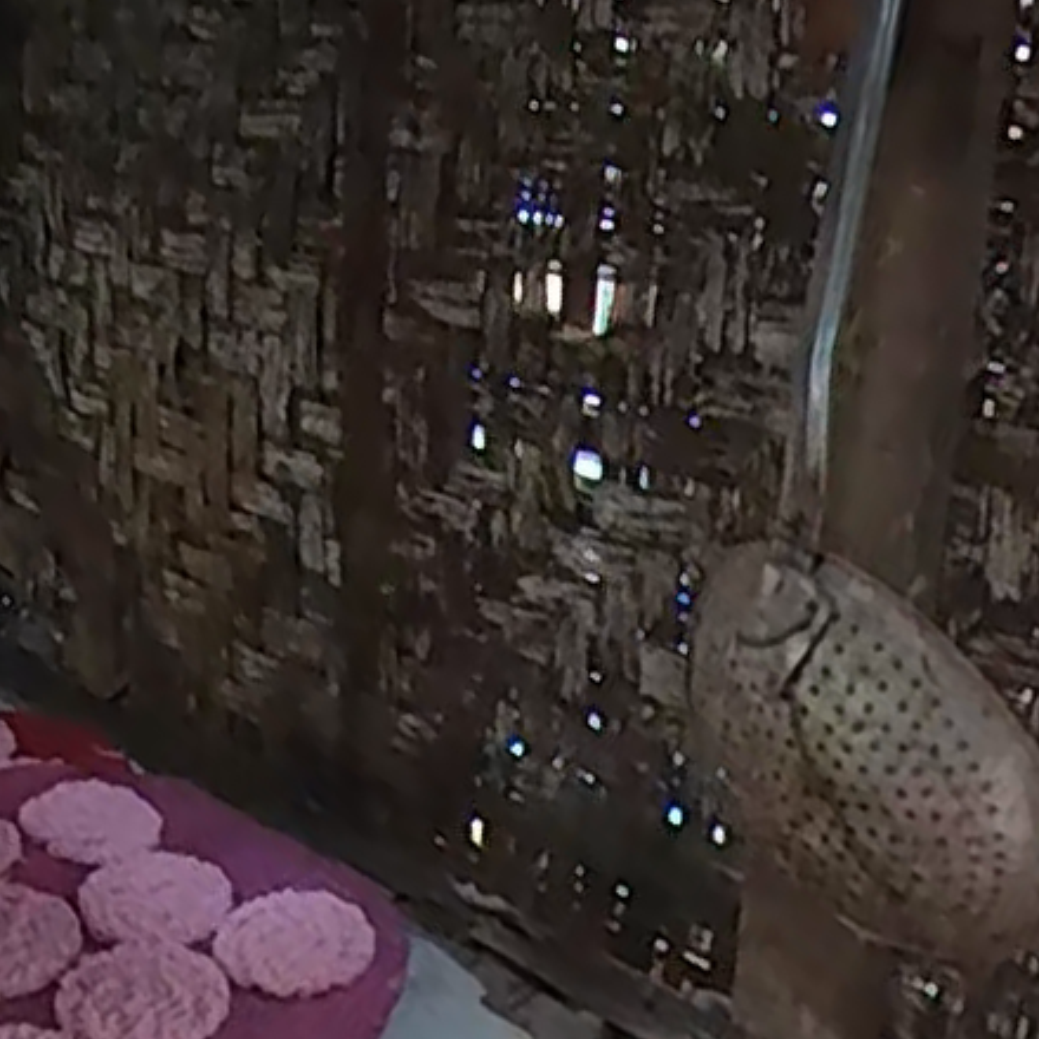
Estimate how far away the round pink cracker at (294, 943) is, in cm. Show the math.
Edge pixels: (212, 943), (376, 943)
True span ≈ 8.3 cm
Span in pixels = 376 - 212 = 164 px
Focal length ≈ 1470 px
Depth = focal length · true span / span in pixels = 1470 · 8.3 / 164 = 74.4 cm
